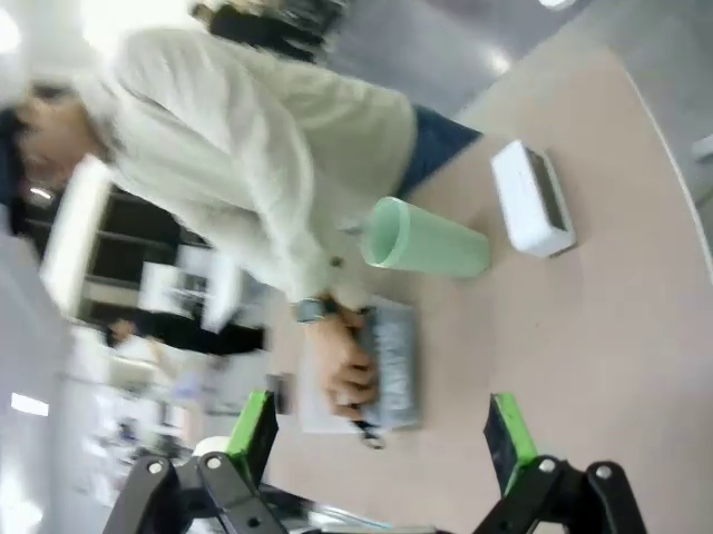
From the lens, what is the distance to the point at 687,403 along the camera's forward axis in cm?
26.7

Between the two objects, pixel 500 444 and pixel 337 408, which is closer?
pixel 500 444

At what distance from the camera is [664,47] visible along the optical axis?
0.869 metres

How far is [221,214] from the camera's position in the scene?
27.58 inches

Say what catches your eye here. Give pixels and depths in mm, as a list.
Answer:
- cup [422, 241]: 414 mm

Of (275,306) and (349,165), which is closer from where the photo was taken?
(349,165)

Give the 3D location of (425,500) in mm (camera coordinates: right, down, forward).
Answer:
(106, 313, 513)

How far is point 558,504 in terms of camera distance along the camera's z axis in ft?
0.273

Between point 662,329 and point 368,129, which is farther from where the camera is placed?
point 368,129

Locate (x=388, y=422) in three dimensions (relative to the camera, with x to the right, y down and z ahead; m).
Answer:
(0.050, 0.188, 0.513)

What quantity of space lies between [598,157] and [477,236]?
0.580 ft

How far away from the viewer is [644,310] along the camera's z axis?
318mm

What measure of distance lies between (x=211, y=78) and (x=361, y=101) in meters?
0.266

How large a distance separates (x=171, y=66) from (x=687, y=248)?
628 mm

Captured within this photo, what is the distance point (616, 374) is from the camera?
1.096ft

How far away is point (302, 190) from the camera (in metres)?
0.501

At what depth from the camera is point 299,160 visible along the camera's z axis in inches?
19.56

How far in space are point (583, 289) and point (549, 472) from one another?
35.5 centimetres
